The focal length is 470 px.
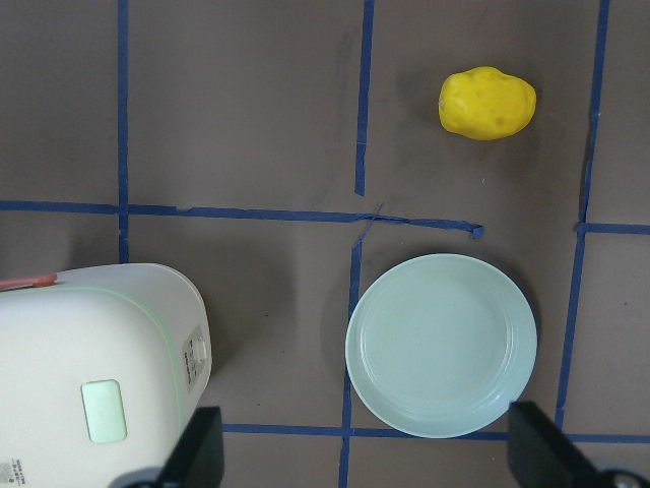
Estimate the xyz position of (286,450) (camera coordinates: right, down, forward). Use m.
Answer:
(-0.045, 0.233, 0.532)

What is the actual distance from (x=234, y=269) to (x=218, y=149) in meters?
0.13

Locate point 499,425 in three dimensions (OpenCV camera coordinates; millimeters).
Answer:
(193, 204, 530)

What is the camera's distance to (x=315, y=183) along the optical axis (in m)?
0.49

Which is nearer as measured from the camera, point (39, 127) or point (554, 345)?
point (39, 127)

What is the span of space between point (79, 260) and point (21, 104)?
16.9 cm

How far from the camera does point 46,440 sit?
327mm

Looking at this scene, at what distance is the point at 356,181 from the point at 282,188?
7.8 cm

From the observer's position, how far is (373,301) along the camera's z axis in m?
0.49

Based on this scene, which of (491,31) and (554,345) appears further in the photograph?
(554,345)

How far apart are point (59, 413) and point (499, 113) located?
0.43 m

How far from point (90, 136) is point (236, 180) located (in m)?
0.15

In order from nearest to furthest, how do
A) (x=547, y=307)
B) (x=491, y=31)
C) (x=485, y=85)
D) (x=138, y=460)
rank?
(x=138, y=460), (x=485, y=85), (x=491, y=31), (x=547, y=307)

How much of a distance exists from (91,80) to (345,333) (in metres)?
0.37

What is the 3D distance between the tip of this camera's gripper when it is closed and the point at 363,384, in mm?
353

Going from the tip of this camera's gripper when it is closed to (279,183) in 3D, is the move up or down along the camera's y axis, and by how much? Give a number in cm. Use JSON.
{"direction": "up", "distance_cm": 12.1}

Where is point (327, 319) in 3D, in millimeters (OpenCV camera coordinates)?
(0, 82, 513)

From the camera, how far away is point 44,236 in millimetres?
498

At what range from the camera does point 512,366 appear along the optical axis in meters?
0.51

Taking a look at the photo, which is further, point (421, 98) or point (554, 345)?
point (554, 345)

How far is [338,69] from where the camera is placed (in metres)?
0.48

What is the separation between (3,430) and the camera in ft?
1.07

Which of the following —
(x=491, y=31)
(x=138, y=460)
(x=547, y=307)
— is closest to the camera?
(x=138, y=460)

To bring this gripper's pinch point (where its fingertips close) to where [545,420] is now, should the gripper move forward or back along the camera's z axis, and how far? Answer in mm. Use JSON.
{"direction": "back", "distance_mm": 29}

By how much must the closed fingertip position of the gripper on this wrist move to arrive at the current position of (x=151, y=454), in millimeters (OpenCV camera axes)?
(-137, 93, 177)

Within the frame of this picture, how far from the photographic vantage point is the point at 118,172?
1.605ft

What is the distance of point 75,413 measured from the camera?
0.33 meters
